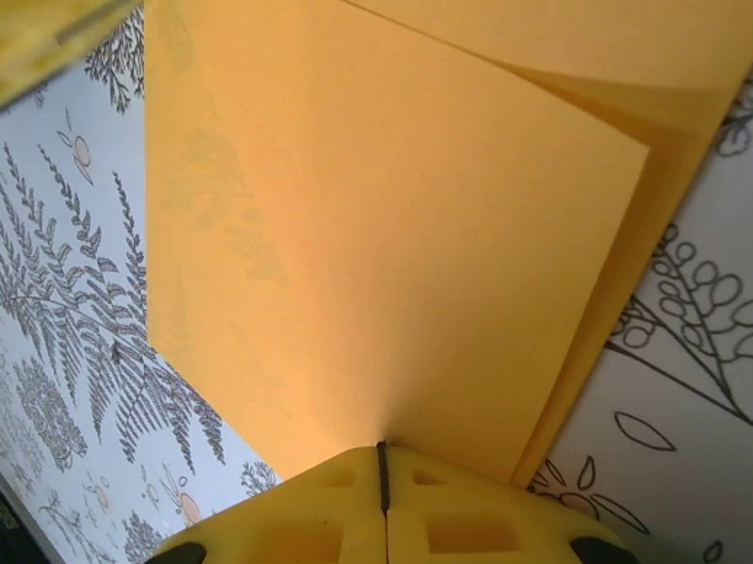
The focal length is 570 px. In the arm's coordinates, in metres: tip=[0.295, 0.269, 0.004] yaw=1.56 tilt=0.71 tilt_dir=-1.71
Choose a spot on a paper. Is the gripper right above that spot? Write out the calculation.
Paper: pixel (365, 173)
Where the gripper would land: (389, 474)
Error right in the picture ≈ -0.003 m
Error up in the picture ≈ 0.050 m
Picture right, in the arm's axes = (cos(yaw), sin(yaw)) = (cos(1.56), sin(1.56)) = (0.011, 1.000)
Picture up, in the arm's axes = (-sin(yaw), cos(yaw)) = (-1.000, 0.011)
Move = error right × picture right + error up × picture up = -0.003 × (0.011, 1.000) + 0.050 × (-1.000, 0.011) = (-0.050, -0.002) m
Goal = tip + move = (0.295, 0.269) + (-0.050, -0.002) = (0.245, 0.267) m
Length of the move = √((-0.050)² + (-0.002)²) = 0.050 m
Lined up (within 0.02 m)? 0.050 ≥ 0.02, so no
